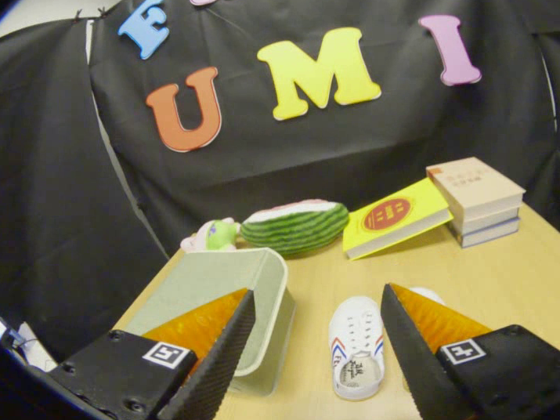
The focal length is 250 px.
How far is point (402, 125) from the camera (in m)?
0.79
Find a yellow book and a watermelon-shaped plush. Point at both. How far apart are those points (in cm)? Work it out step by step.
Yellow book: at (395, 217), depth ~ 59.2 cm
Watermelon-shaped plush: at (295, 225), depth ~ 61.0 cm
Offset across the image ~ 24.6 cm
Depth offset = 61.0 - 59.2 = 1.8 cm
Distance = sqrt(offset across the image**2 + depth offset**2) = sqrt(24.6**2 + 1.8**2) = 24.7 cm
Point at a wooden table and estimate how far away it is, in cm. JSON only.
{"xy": [512, 278], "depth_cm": 35.8}
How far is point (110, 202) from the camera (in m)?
0.78
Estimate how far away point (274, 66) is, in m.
0.74
